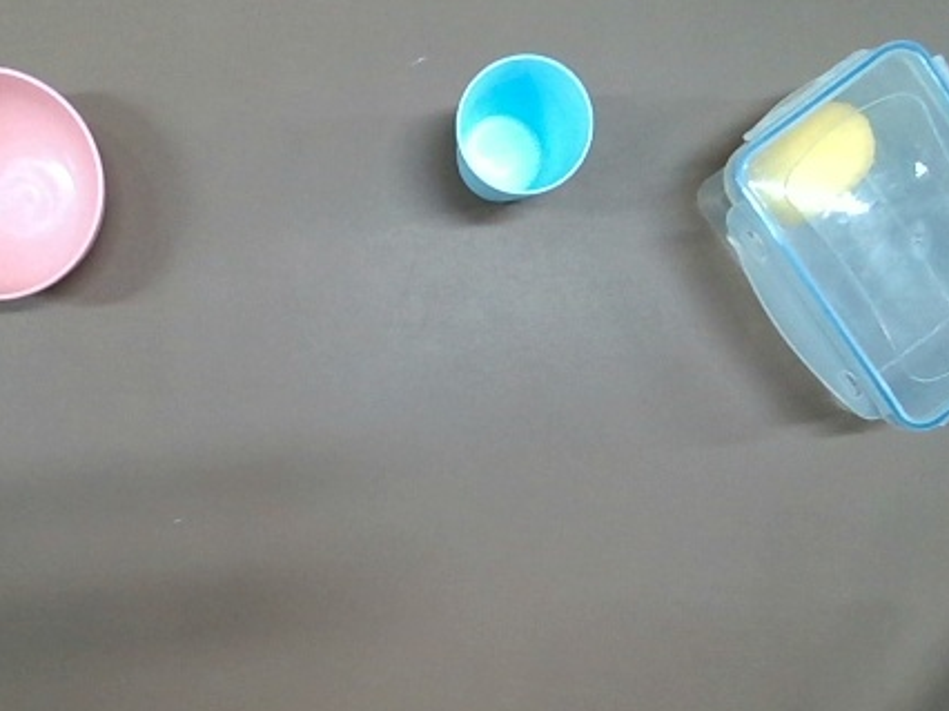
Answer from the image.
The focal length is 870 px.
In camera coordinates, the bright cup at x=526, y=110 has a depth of 53.4 cm.
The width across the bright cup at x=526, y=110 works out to 8.0 cm.
